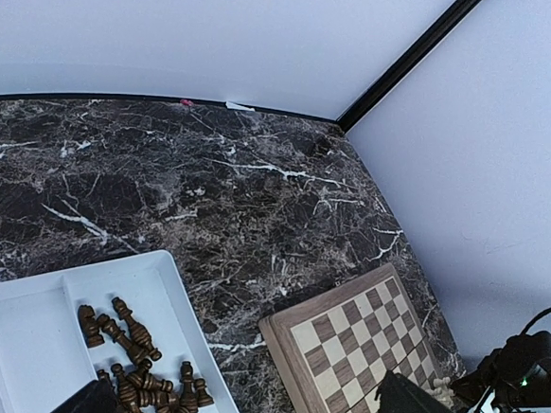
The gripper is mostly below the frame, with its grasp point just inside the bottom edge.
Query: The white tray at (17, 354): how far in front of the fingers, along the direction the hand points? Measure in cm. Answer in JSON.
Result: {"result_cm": 9.0}
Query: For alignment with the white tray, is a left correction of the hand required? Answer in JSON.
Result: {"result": true}
